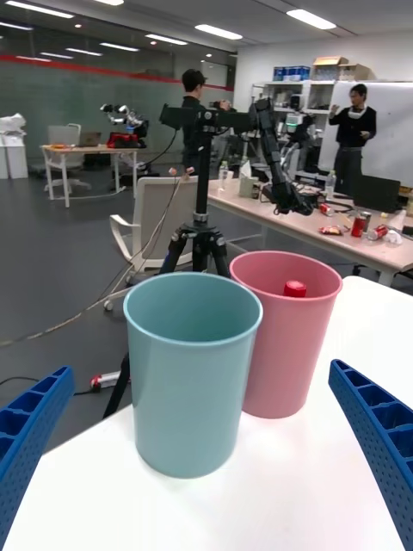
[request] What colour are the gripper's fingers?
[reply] Blue.
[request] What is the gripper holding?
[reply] The gripper isn't holding anything; its jaws are open and empty.
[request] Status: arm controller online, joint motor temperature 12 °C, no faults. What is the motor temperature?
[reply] 12 °C.
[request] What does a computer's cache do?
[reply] It keeps frequently used data close at hand so it can be accessed faster.
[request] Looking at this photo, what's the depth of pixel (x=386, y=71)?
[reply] 19.4 ft.
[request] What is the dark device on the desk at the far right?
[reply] A laptop.
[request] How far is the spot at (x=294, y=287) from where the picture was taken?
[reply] 1.6 ft.
